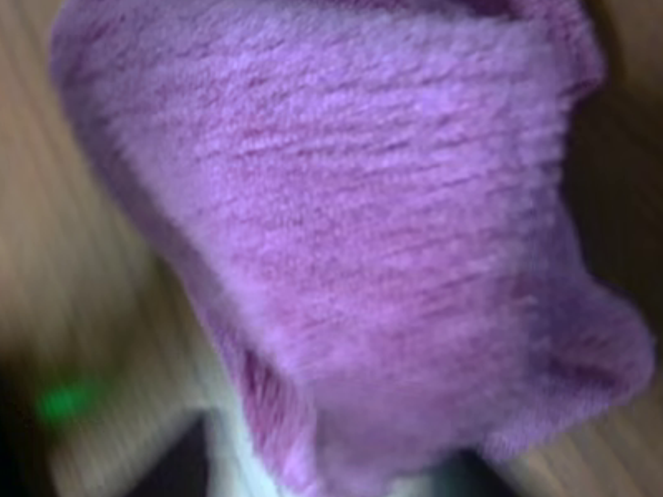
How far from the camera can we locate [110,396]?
0.757ft

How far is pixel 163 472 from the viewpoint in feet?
0.23

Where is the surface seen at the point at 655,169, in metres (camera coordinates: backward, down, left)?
(-0.138, -0.020, -0.082)

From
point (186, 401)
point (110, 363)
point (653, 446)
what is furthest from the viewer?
point (110, 363)

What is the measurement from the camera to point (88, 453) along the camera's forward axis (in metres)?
0.24

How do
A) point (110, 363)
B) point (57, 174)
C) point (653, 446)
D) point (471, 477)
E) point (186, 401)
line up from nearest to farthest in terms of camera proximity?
1. point (471, 477)
2. point (653, 446)
3. point (186, 401)
4. point (110, 363)
5. point (57, 174)

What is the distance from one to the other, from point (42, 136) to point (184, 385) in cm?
14.7

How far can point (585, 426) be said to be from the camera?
5.63 inches

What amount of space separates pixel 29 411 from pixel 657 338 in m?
0.27

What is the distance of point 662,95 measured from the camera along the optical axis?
138mm

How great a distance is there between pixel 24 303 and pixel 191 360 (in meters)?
0.11

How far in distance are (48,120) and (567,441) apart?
0.26m

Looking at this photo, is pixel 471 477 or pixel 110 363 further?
pixel 110 363

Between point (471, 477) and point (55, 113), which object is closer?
point (471, 477)

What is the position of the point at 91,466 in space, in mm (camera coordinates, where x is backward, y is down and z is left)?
(-234, 97, 107)

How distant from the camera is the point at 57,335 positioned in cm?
24.9

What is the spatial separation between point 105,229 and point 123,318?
0.04 metres

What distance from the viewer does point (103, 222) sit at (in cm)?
23.6

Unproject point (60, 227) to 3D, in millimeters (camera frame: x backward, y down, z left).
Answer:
(-250, -10, 129)

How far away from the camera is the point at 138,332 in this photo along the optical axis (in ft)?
0.73

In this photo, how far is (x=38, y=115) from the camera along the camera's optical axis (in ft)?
0.86

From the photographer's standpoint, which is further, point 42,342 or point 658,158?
point 42,342

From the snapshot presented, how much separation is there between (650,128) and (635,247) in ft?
0.10
